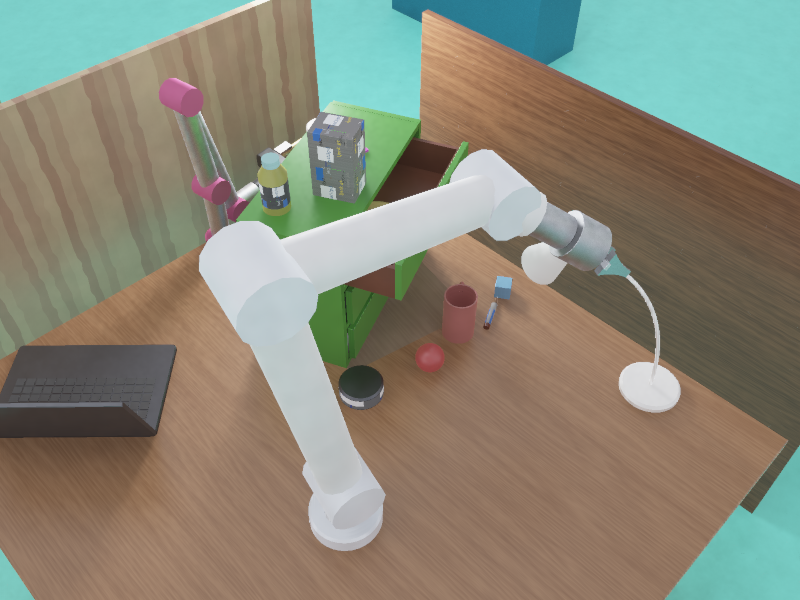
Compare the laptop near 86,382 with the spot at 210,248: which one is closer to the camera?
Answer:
the spot at 210,248
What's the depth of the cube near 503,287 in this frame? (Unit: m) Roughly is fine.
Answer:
1.6 metres
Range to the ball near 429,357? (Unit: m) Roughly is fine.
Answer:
1.5 metres
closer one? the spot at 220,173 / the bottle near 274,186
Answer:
the bottle near 274,186
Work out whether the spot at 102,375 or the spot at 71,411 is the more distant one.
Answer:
the spot at 102,375
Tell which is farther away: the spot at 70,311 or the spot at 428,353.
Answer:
the spot at 70,311
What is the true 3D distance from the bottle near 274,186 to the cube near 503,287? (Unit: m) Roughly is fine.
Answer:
0.6 metres
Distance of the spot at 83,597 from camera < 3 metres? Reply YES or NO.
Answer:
YES
